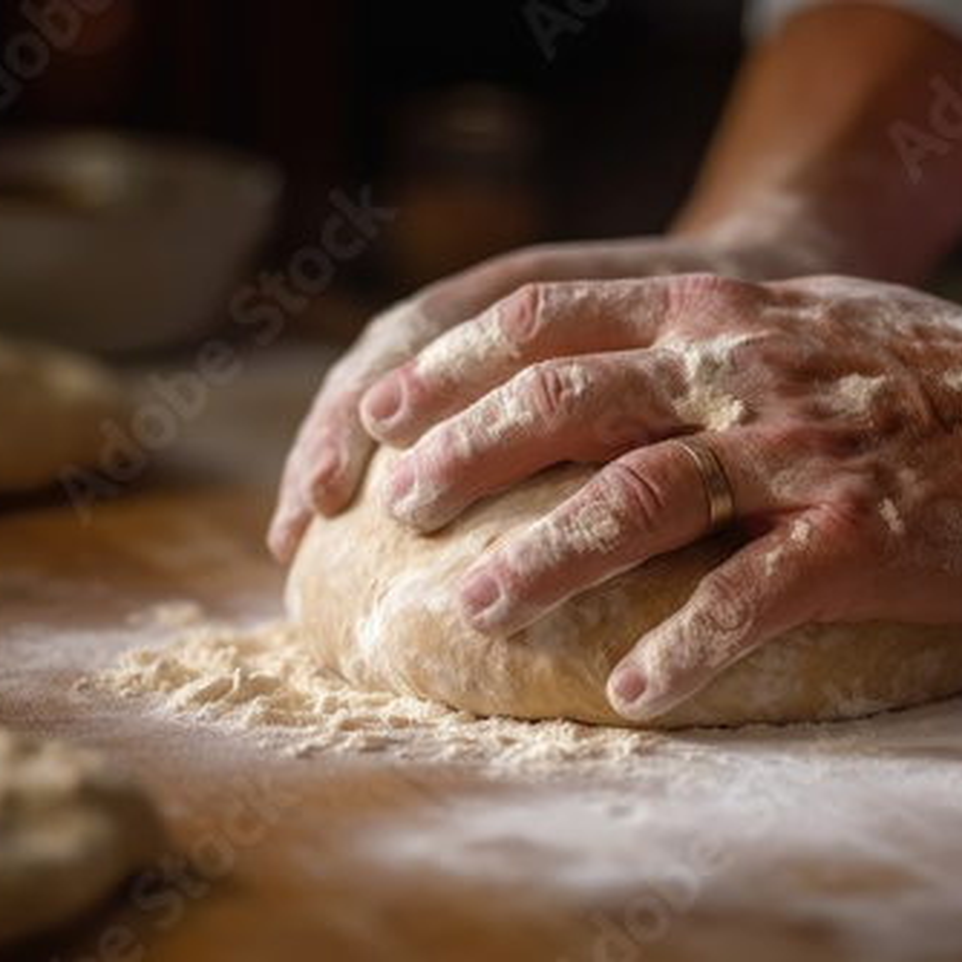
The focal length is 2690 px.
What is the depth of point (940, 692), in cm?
67.3
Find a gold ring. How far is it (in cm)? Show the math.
Position in the image: (712, 485)
Endpoints: (695, 439), (724, 525)
Apparent size = sqrt((724 - 695)**2 + (525 - 439)**2) = 91 px
True size ~ 2.1 cm
Distance = focal length * true size / apparent size = 2690 * 2.1 / 91 = 62.1 cm
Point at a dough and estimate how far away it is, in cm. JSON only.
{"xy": [577, 643], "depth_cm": 63.8}
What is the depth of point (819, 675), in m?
0.648
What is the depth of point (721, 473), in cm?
63.3
